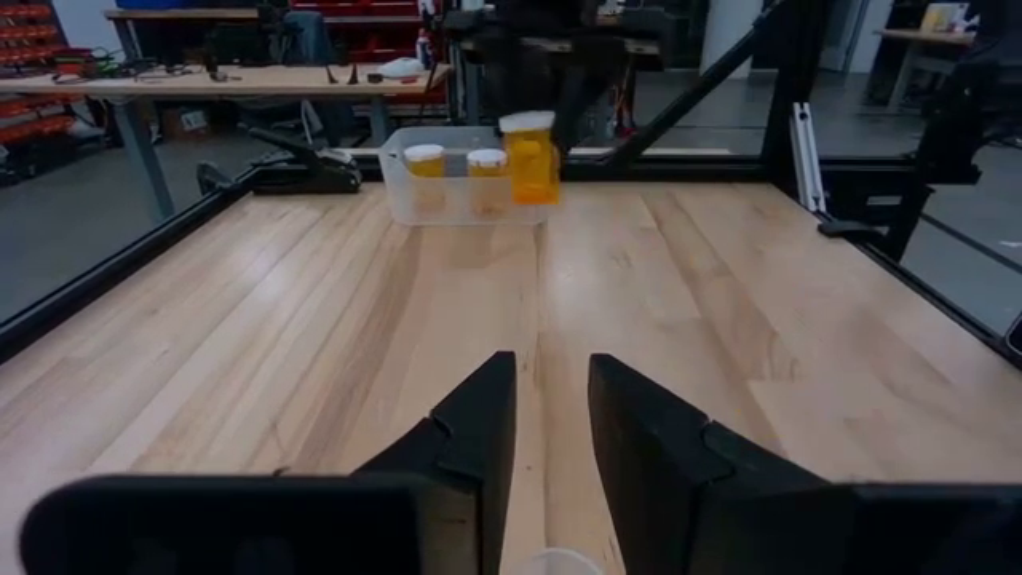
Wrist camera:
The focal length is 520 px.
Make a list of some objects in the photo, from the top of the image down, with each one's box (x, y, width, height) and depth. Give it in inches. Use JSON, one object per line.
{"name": "black office chair", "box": [214, 11, 141, 136], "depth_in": 119.6}
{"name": "wooden workbench", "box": [877, 29, 97, 84], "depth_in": 148.2}
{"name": "wooden workbench", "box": [0, 64, 450, 33], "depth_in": 84.5}
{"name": "clear plastic bin", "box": [378, 126, 168, 99], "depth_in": 22.6}
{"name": "white round cap", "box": [404, 144, 40, 17], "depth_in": 22.2}
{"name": "wooden workbench", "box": [0, 184, 1022, 389], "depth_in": 15.9}
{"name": "black clamp", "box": [818, 220, 65, 23], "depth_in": 22.0}

